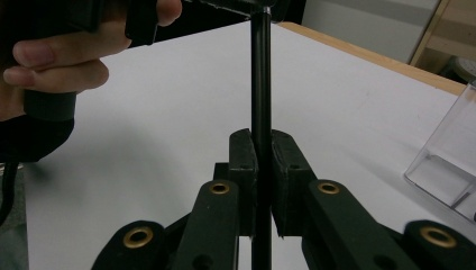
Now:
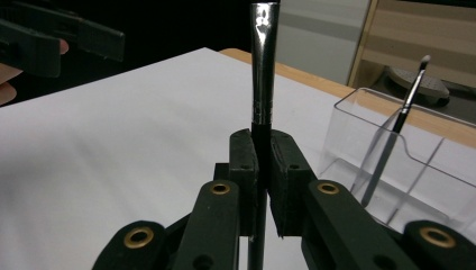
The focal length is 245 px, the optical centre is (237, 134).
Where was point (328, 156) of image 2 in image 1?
[434, 149]
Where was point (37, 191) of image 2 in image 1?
[93, 151]
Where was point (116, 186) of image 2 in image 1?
[172, 155]
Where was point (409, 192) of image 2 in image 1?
out of view
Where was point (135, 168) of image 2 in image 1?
[192, 138]
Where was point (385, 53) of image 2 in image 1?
[458, 41]
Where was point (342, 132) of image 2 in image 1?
[471, 118]
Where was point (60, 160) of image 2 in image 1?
[114, 121]
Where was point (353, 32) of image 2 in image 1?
[421, 15]
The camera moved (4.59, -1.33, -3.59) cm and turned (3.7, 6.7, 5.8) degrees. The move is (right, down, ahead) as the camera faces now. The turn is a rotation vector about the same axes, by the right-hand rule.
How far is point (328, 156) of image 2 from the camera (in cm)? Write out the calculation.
Same point in image 1: (434, 149)
Lens distortion: small
Without the rotation = (434, 149) rotated by (-3.7, -6.7, -5.8) degrees = (392, 146)
Disparity in x = 392 - 328 = 64 px
Pixels from centre = 392 - 237 = 155 px
Depth = (focal length * move right - pixels from centre * move ahead) / disparity = (245 * 4.59 - 155 * (-3.59)) / 64 = (1124.55 - (-556.45)) / 64 = 1681 / 64 = 26.3 cm
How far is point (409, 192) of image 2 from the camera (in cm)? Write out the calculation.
Same point in image 1: out of view, so can't triangulate
Depth ~ 20.5 cm
